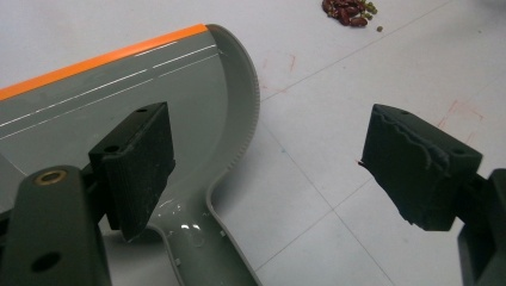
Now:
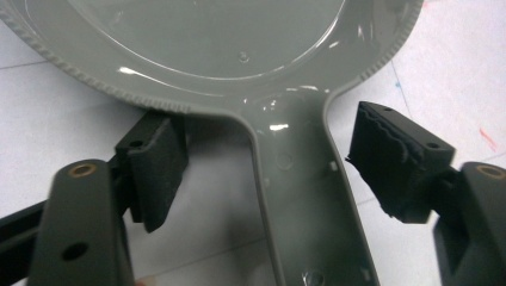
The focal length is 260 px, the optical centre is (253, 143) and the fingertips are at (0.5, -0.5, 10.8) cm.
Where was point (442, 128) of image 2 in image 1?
[327, 169]
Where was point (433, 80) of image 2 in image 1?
[308, 138]
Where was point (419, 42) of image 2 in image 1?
[289, 117]
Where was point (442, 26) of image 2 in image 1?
[302, 100]
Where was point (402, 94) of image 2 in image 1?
[289, 156]
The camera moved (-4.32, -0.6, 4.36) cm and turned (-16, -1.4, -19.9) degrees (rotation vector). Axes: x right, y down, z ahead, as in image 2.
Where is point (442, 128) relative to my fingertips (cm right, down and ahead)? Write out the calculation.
Same point in image 1: (327, 169)
Lens distortion: small
With the camera's turn undone = (327, 169) rotated by (16, 1.4, 19.9) degrees = (333, 122)
Disparity in x = 333 - 442 = -109 px
Pixels from centre = 333 - 253 = 80 px
Depth = (focal length × move right - pixels from centre × move ahead) / disparity = (260 × (-4.32) - 80 × 4.36) / (-109) = (-1123.2 - 348.8) / (-109) = -1472 / (-109) = 13.5 cm
Right of the camera = (x - centre x) × depth / focal length = (442 - 253) × 13.5 / 260 = 9.8 cm
Down from the camera = (y - centre y) × depth / focal length = (128 - 143) × 13.5 / 260 = -0.8 cm
Offset = (right, down, depth) - fingertips = (9.8, -0.8, 13.5) - (0.5, -0.5, 10.8) = (9.3, -0.3, 2.7) cm
Between the fingers? no
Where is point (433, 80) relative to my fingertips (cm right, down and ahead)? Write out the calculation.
Same point in image 1: (308, 138)
Lens distortion: small
With the camera's turn undone = (308, 138) rotated by (16, 1.4, 19.9) degrees = (328, 86)
Disparity in x = 328 - 433 = -105 px
Pixels from centre = 328 - 253 = 75 px
Depth = (focal length × move right - pixels from centre × move ahead) / disparity = (260 × (-4.32) - 75 × 4.36) / (-105) = (-1123.2 - 327) / (-105) = -1450.2 / (-105) = 13.8 cm
Right of the camera ≈ 9.7 cm
Down from the camera ≈ -3.4 cm
Offset = (right, down, depth) - fingertips = (9.7, -3.4, 13.8) - (0.5, -0.5, 10.8) = (9.2, -2.9, 3.0) cm
Between the fingers? no
